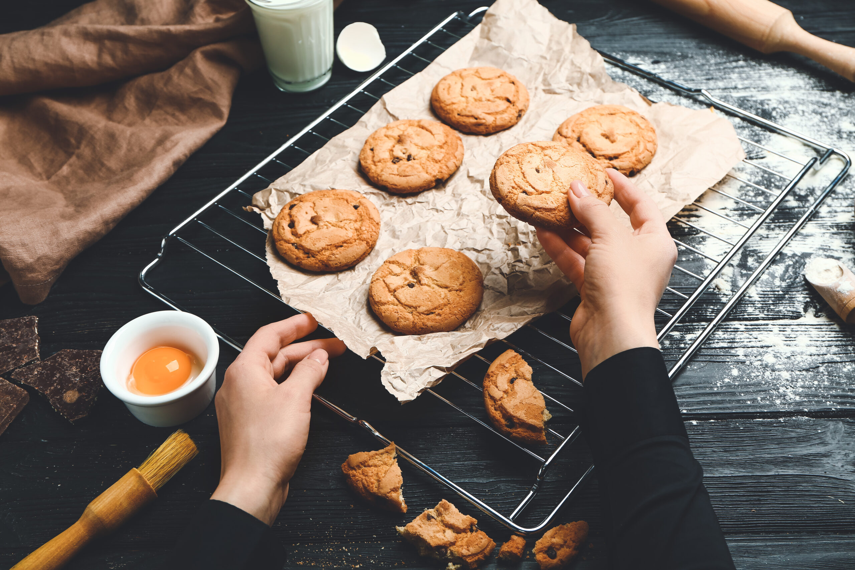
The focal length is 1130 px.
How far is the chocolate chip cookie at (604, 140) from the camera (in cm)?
90.6
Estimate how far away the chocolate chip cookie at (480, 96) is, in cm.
93.4
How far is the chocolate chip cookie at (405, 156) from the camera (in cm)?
90.2
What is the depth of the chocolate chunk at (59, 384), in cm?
82.6
